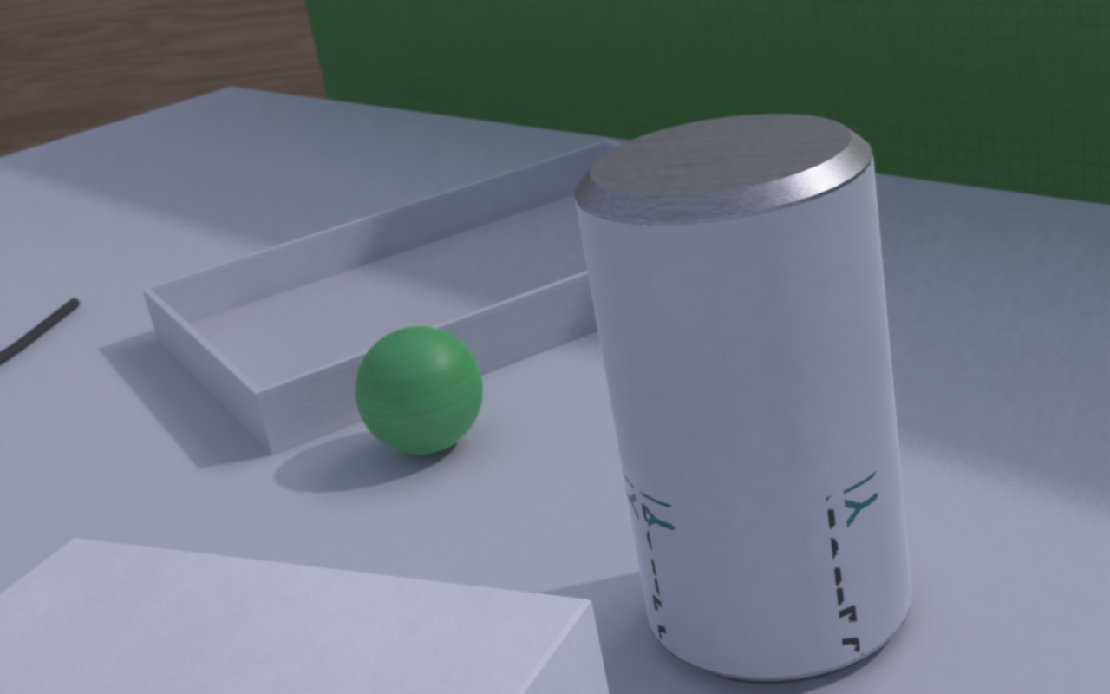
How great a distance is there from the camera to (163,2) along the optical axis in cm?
392.0

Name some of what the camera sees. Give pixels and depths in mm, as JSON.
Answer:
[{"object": "can", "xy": [752, 390], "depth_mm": 304}]

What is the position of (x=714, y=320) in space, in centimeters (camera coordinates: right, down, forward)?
(3.3, -0.6, 29.8)

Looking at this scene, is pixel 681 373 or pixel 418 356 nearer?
pixel 681 373

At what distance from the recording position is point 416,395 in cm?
45.9

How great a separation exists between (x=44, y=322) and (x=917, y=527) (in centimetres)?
44.4

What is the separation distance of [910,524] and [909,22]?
0.422 m

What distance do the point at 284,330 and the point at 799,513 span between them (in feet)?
1.123

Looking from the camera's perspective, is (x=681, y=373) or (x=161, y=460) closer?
(x=681, y=373)

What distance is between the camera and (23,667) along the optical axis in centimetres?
26.0

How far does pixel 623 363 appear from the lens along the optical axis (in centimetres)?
31.8

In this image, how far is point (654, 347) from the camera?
1.010 ft

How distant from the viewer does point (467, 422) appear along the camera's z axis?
47.2 centimetres

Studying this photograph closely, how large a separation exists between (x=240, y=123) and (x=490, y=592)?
83.3cm

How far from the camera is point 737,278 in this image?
0.964 feet

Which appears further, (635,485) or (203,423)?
(203,423)

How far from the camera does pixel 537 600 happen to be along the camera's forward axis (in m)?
0.251

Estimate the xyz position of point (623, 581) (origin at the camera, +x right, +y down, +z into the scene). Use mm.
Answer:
(19, 64, 390)
